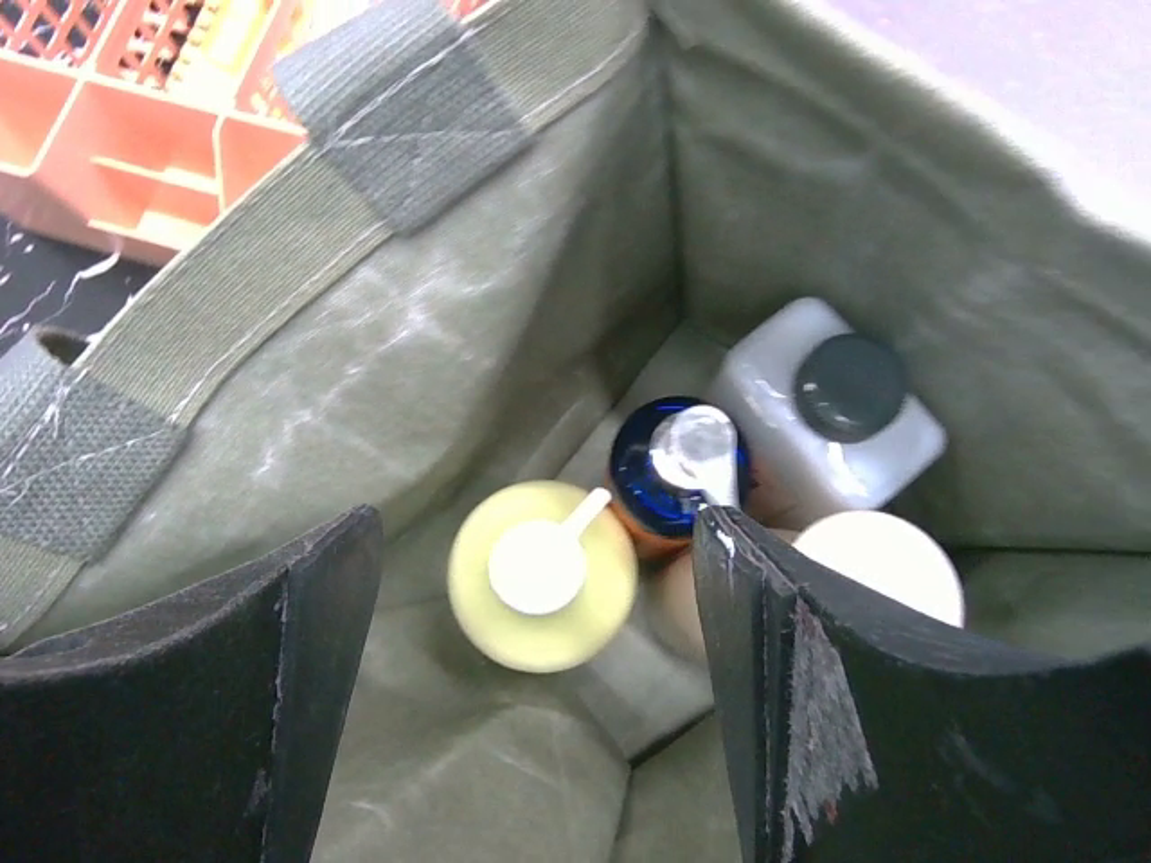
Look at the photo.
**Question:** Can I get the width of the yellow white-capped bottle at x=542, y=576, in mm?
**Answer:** Approximately 75 millimeters

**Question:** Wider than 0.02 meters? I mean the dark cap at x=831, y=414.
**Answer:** Yes

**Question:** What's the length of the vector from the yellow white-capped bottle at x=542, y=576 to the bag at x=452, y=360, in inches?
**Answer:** Approximately 2.9 inches

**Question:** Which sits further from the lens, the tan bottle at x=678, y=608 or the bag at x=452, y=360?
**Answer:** The tan bottle

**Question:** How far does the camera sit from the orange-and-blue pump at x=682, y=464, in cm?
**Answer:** Approximately 23.1 centimeters

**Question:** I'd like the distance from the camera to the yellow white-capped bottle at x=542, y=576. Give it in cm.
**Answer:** Approximately 22.8 centimeters

